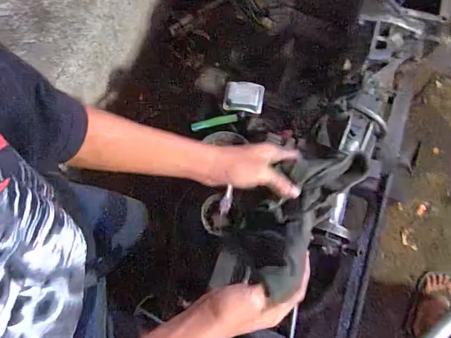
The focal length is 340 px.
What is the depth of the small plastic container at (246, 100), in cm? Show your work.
Edge pixels: (223, 94), (263, 99)
Physical size ~ 9.4 cm
Apparent size = sqrt((263 - 223)**2 + (99 - 94)**2) = 40 px
Depth = focal length * physical size / apparent size = 340 * 9.4 / 40 = 79.9 cm
